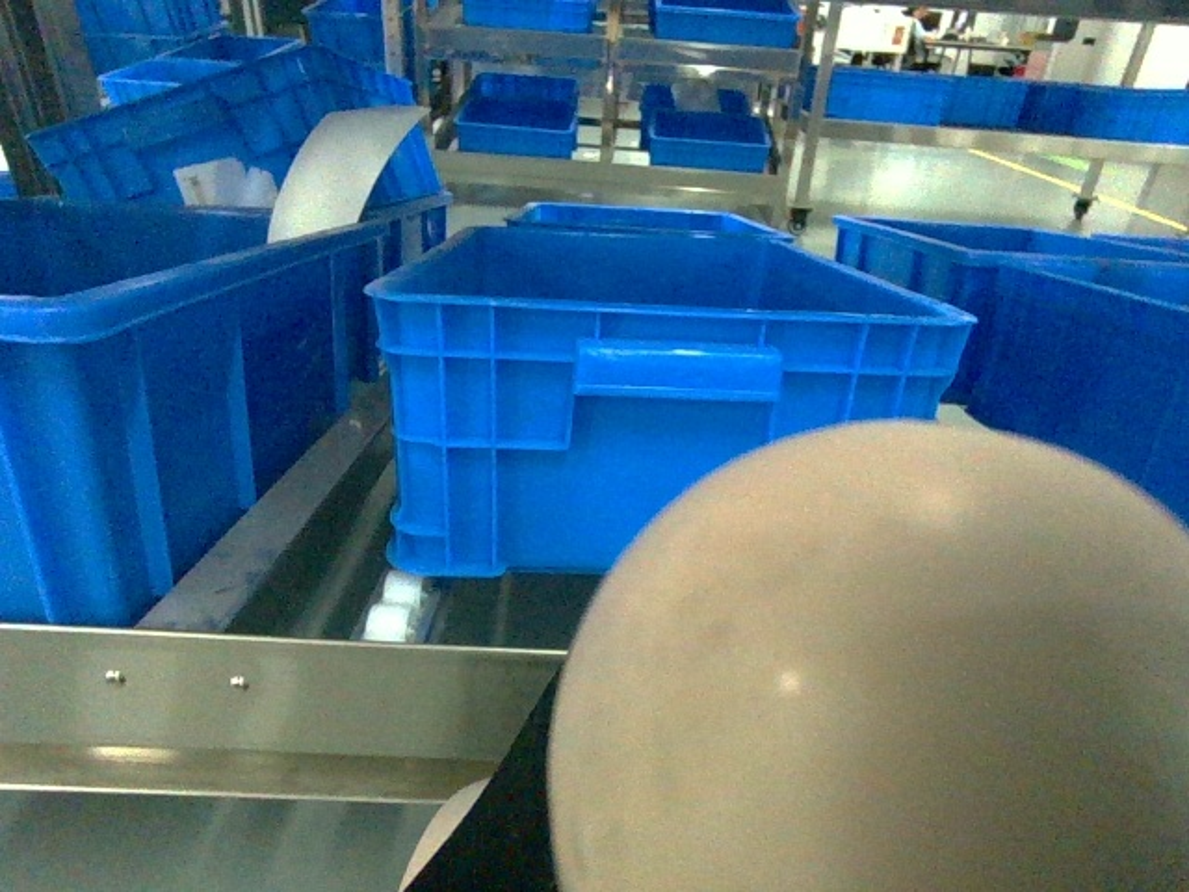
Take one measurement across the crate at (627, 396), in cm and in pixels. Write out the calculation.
Physical span ≈ 29.6 cm
Endpoints: (395, 405), (946, 385)
Span in the image = √((946 − 395)² + (405 − 385)²) = 551 px
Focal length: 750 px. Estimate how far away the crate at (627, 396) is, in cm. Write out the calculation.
Distance = focal length × physical span / span in the image = 750 × 29.6 / 551 = 40.3 cm
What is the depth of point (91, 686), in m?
0.347
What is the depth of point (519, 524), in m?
0.421
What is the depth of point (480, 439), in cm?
40.1
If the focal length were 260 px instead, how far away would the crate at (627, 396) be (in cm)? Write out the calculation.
Distance = focal length × physical span / span in the image = 260 × 29.6 / 551 = 14.0 cm
